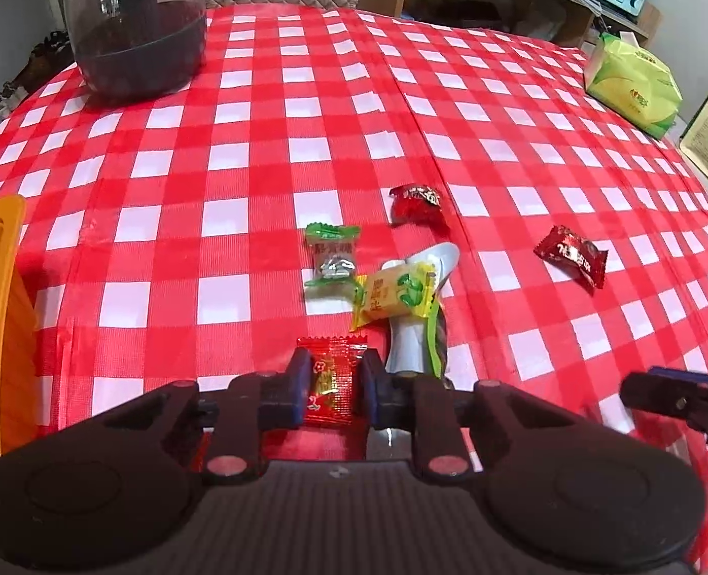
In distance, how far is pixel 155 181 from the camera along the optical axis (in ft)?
0.73

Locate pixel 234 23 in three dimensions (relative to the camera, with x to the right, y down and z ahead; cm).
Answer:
(-14.4, -32.2, 36.2)

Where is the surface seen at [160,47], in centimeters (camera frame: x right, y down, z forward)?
(-15.4, -19.0, 22.7)

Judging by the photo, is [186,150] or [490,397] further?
[186,150]

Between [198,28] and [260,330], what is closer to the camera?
[260,330]

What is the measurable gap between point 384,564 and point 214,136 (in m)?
0.28

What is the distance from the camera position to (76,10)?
17.4 cm

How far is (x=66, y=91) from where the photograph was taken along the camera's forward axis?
273mm

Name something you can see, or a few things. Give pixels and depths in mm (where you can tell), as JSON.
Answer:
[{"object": "long green-edged snack packet", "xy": [422, 345], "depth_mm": 164}, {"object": "dark glass jar", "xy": [137, 21]}, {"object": "green tissue pack", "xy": [634, 79], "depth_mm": 336}, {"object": "yellow candy", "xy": [395, 294], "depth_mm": 173}, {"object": "green-and-silver candy", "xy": [331, 255], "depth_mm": 197}, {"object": "red-orange candy wrapper", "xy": [329, 383], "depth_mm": 146}]

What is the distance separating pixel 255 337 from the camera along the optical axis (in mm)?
183

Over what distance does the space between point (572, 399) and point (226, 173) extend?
258 millimetres

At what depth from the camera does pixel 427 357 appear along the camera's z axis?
0.16 meters

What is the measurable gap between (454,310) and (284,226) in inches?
4.26

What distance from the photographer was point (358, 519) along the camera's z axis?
0.166 feet

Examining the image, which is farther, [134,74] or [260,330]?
[134,74]

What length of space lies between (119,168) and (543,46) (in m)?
0.62

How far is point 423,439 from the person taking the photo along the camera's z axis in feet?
0.24

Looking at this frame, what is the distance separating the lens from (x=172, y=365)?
16.9 cm
